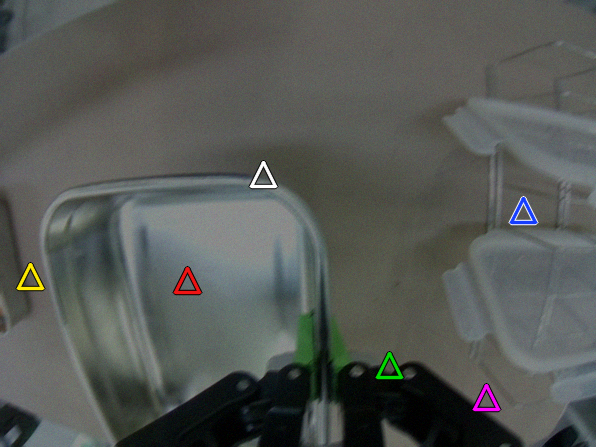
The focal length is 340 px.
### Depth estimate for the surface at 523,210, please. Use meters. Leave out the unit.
0.277

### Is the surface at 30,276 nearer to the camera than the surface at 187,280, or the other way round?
surface at 187,280

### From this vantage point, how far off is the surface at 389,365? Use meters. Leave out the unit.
0.326

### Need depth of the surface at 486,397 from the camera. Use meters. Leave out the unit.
0.329

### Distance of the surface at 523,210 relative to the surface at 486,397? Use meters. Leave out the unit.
0.226

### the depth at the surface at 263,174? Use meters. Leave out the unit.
0.291

